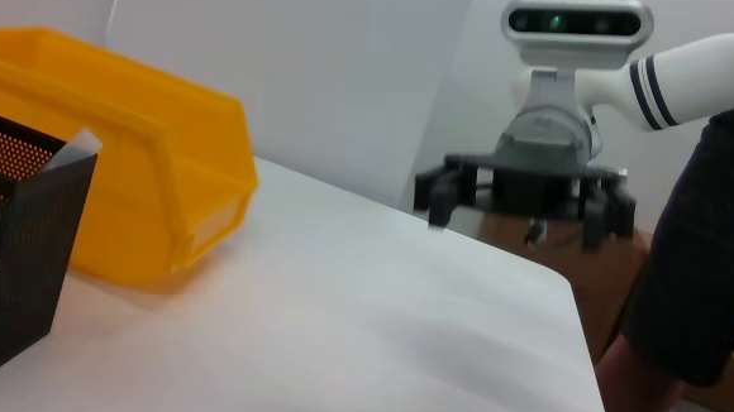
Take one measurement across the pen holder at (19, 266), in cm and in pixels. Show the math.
True size ~ 12.1 cm
Edge pixels: (19, 124), (19, 353)
Size in pixels = 353 - 124 = 229 px
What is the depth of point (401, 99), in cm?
88.5
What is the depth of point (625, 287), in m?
2.340
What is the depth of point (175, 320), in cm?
48.9
